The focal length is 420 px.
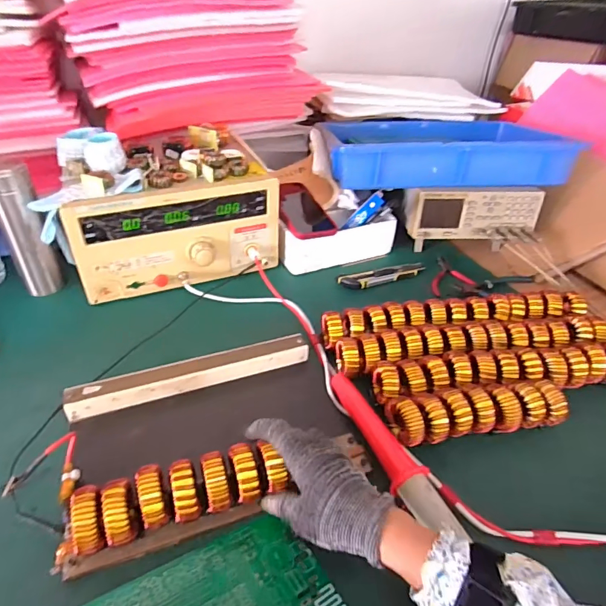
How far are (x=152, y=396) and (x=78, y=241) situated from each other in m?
0.252

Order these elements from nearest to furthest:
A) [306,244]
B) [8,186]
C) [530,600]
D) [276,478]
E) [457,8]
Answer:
[530,600] < [276,478] < [8,186] < [306,244] < [457,8]

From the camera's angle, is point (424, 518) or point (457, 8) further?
point (457, 8)

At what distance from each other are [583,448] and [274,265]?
0.500 metres

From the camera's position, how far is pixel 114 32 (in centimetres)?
65.9

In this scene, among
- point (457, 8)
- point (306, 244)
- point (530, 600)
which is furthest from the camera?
point (457, 8)

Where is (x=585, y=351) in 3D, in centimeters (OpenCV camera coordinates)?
(34.6, 6.0, 54.5)

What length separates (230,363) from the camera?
519 mm

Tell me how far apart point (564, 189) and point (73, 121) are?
93.1 centimetres

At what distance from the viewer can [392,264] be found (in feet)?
2.559

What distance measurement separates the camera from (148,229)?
1.994 ft

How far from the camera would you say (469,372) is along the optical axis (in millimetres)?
511

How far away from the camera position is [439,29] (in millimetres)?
1245

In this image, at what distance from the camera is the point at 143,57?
2.388 feet

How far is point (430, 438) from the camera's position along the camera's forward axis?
0.461 meters

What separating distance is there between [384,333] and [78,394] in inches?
14.94

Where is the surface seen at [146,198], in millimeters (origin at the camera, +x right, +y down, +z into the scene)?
(-222, -149, 587)

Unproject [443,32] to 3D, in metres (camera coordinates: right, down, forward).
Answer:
(0.405, -0.783, 1.256)

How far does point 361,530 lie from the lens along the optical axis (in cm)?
32.5

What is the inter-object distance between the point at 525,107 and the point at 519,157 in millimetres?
414

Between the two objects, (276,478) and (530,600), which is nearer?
(530,600)

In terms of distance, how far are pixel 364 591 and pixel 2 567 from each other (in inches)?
12.33

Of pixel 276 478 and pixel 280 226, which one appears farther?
pixel 280 226
